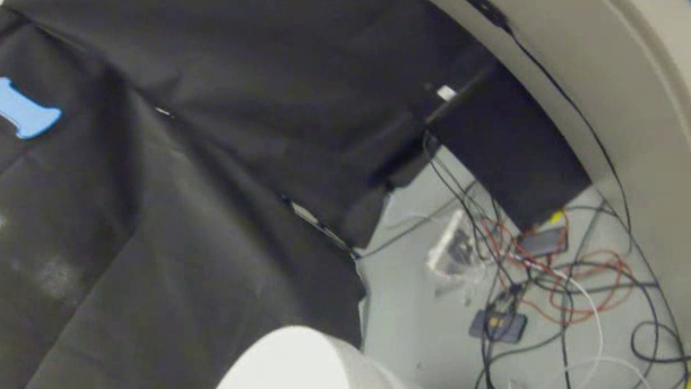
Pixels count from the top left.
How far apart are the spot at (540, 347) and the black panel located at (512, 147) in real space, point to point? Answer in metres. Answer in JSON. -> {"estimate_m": 0.374}
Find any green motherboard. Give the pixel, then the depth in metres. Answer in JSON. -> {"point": null, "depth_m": null}
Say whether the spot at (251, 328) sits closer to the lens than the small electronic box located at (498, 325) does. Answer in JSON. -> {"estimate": false}
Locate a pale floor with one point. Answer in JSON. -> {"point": [409, 333]}
